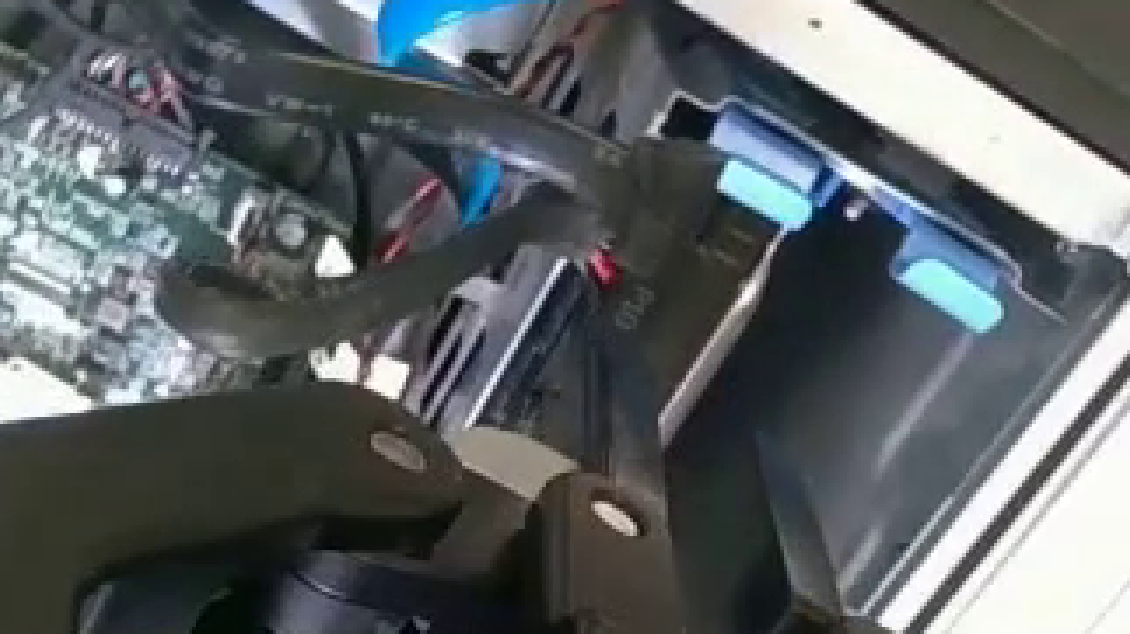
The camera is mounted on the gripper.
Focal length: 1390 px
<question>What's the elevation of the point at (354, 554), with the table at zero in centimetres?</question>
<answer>Its height is 24.8 centimeters.</answer>
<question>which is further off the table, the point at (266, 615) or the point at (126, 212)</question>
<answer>The point at (266, 615) is higher.</answer>
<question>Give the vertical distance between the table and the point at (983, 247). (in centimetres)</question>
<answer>It's 15.0 centimeters up.</answer>
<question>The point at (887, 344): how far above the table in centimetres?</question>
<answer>Its height is 10.2 centimeters.</answer>
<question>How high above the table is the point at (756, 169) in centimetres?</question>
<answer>It's 15.5 centimeters up.</answer>
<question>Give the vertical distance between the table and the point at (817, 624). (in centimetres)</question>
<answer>It's 23.2 centimeters up.</answer>
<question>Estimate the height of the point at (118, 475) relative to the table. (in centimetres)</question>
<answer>It's 25.5 centimeters up.</answer>
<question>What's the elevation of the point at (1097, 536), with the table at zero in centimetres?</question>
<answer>Its height is 0.0 centimeters.</answer>
